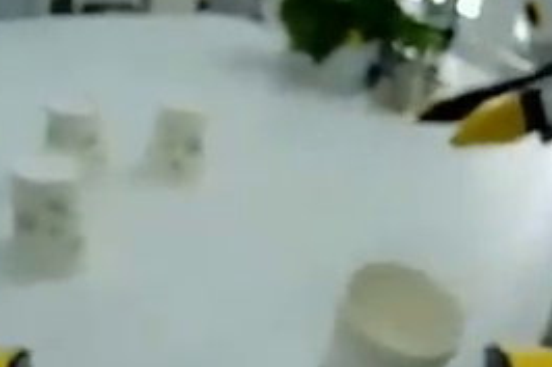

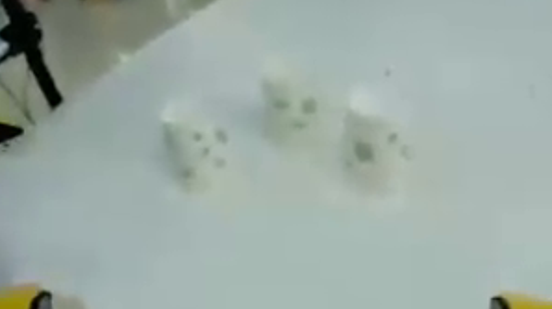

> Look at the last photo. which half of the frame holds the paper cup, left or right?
right
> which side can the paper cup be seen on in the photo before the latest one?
left
